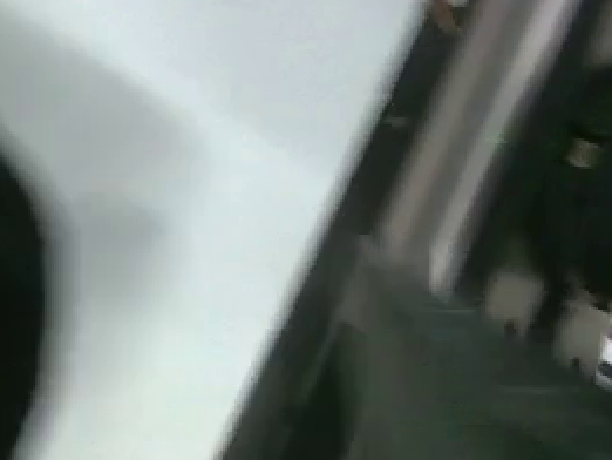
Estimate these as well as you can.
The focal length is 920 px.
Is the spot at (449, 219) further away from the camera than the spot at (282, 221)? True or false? True.
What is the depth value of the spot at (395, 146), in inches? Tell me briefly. 8.7 in, roughly.
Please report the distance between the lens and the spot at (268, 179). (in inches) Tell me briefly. Approximately 7.7 in.
